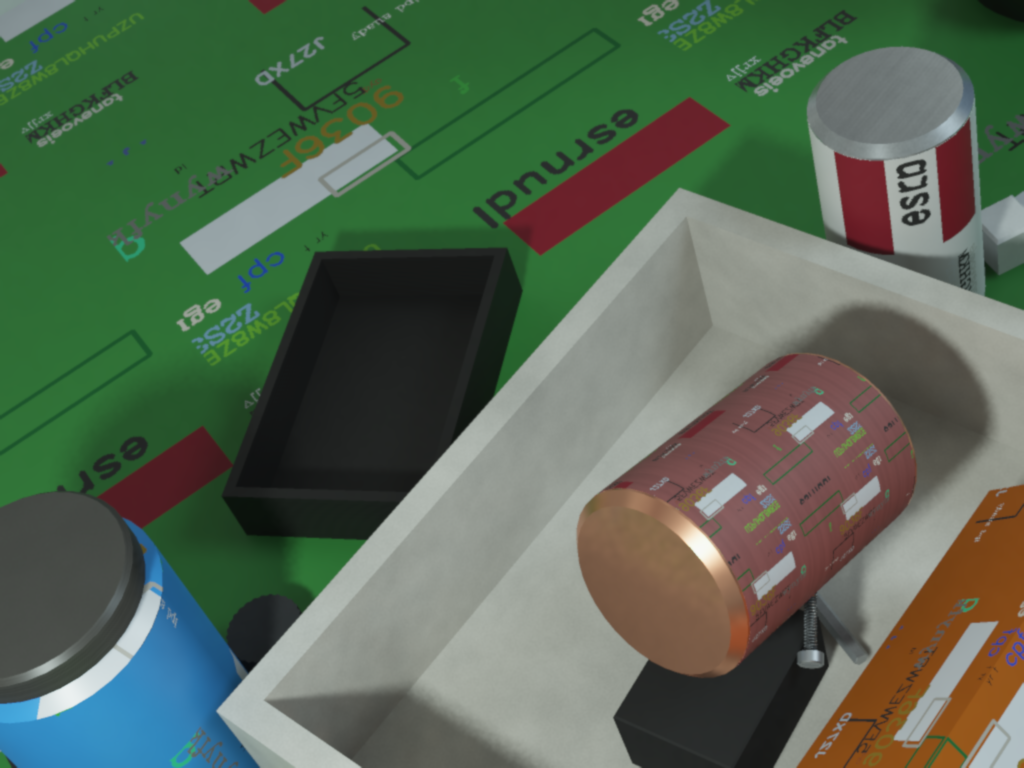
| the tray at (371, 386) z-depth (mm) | 800 |
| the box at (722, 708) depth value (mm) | 601 |
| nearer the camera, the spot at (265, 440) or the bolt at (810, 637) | bolt at (810, 637) |
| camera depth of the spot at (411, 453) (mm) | 767 |
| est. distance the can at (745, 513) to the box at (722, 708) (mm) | 96 |
